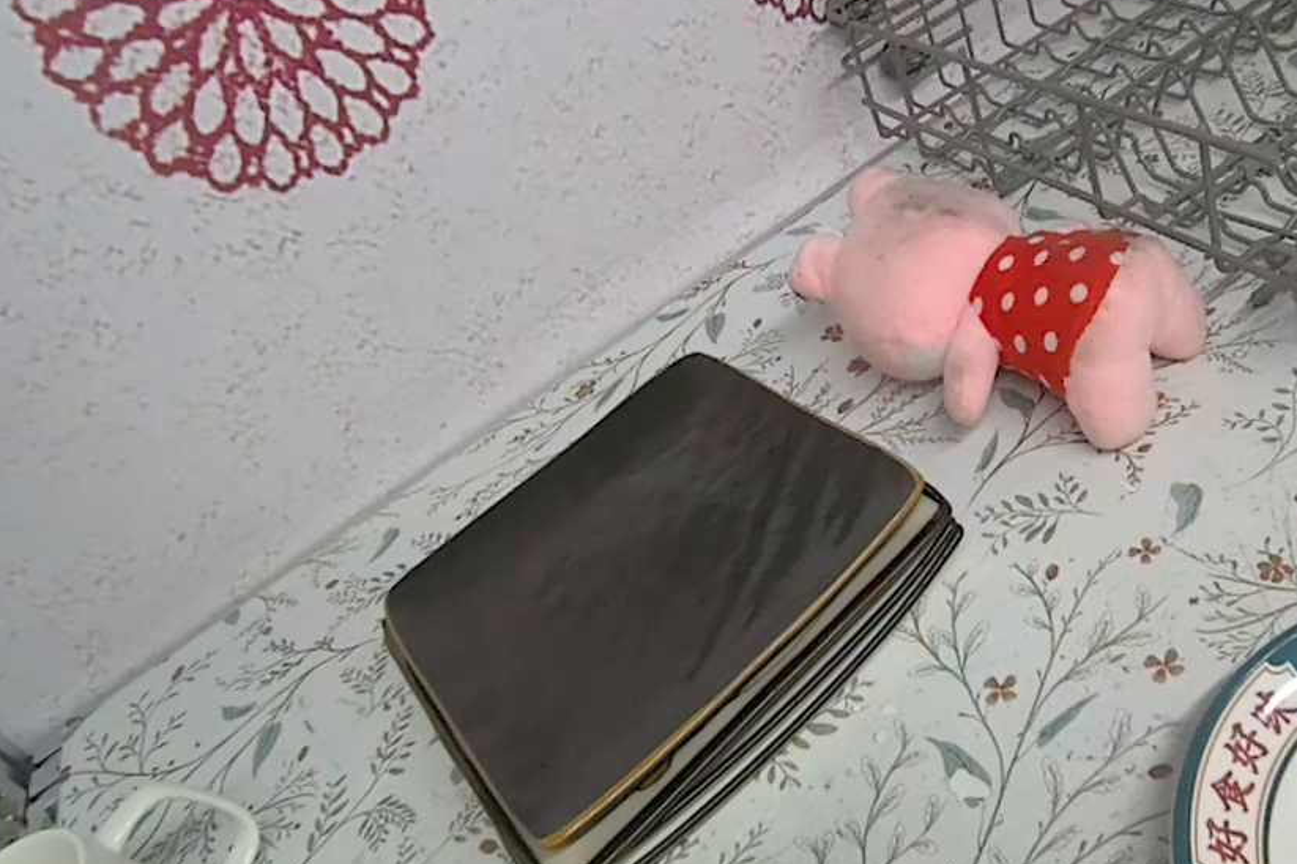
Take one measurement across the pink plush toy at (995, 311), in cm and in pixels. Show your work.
Physical size ≈ 9.0 cm
Edge pixels: (963, 422), (1020, 229)
Apparent size = √((1020 - 963)² + (422 - 229)²) = 201 px
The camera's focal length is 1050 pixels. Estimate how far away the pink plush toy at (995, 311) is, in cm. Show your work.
Depth = focal length × physical size / apparent size = 1050 × 9.0 / 201 = 47.0 cm
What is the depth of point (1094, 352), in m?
0.464
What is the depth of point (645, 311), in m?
0.778
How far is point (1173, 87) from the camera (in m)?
0.683
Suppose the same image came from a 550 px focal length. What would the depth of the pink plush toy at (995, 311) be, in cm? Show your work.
Depth = focal length × physical size / apparent size = 550 × 9.0 / 201 = 24.6 cm
